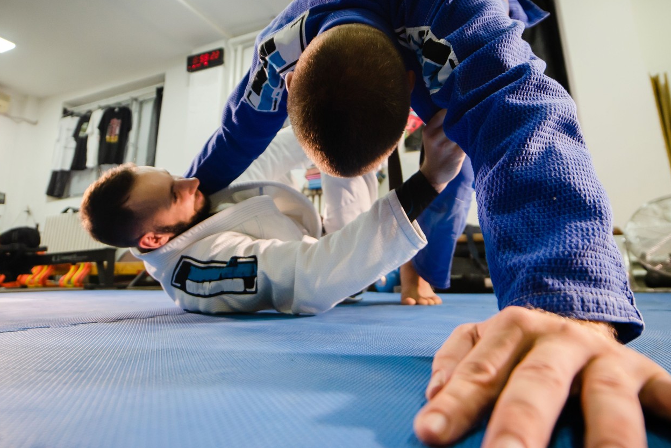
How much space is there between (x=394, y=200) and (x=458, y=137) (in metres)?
0.33

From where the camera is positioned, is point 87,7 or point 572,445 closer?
point 572,445

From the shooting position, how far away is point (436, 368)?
37cm

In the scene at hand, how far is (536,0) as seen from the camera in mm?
3249

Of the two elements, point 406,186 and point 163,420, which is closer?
point 163,420

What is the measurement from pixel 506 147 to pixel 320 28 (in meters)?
0.53

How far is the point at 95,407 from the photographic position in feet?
1.12

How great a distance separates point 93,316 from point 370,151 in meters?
0.88

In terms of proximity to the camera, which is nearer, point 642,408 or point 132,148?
point 642,408

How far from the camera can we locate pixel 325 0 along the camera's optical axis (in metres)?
0.86

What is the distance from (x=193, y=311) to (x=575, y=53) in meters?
2.94

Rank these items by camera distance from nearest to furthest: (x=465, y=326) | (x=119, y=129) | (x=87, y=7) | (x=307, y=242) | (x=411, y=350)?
(x=465, y=326) < (x=411, y=350) < (x=307, y=242) < (x=87, y=7) < (x=119, y=129)

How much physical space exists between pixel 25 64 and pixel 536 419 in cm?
602

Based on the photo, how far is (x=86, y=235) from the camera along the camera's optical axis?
4.36 metres

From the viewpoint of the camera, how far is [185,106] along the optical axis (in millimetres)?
4472

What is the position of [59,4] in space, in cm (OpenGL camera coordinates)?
(-252, 200, -355)

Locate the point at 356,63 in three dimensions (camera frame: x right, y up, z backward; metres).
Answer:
(0.03, 0.29, -0.75)

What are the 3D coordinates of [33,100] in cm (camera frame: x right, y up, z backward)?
(-423, 173, -552)

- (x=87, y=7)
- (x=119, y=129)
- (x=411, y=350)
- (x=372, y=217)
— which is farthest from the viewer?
(x=119, y=129)

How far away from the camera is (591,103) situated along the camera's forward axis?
2868mm

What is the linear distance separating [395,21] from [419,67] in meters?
0.10

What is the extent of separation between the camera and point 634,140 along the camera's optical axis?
109 inches

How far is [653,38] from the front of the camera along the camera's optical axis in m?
3.08
